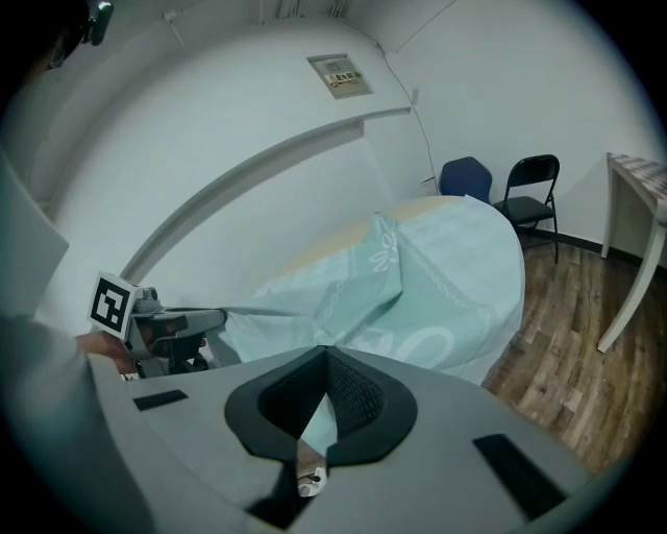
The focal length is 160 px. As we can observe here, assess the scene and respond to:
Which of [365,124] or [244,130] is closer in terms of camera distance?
[244,130]

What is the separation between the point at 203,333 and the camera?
176 mm

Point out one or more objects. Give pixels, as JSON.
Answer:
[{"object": "tablecloth", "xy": [418, 282]}]

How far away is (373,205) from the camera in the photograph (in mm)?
1401

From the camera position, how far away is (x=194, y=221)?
0.966 meters

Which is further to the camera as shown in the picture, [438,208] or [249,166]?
[249,166]

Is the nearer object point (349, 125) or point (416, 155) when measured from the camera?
point (349, 125)

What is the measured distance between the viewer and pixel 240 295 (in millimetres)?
1234

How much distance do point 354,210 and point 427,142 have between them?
110.4 centimetres

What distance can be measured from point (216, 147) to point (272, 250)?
86.6 cm

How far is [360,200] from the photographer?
1347 mm

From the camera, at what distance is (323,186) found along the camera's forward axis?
1217 millimetres

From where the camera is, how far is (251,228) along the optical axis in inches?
44.61

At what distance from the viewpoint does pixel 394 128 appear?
1.146 meters

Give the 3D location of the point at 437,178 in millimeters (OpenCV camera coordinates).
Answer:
(1114, -938, 1357)

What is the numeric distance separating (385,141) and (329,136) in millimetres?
509

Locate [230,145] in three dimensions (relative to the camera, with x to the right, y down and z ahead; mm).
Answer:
(-674, -816, 789)

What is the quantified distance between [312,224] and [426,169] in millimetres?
1342
